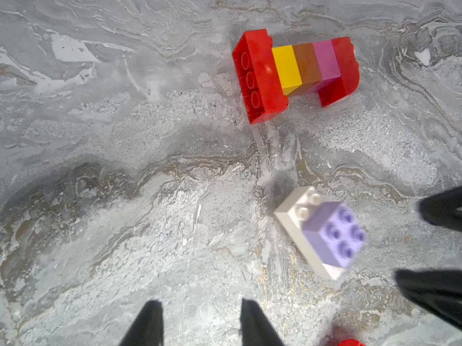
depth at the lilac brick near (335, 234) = 0.186 m
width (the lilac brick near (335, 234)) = 0.036 m
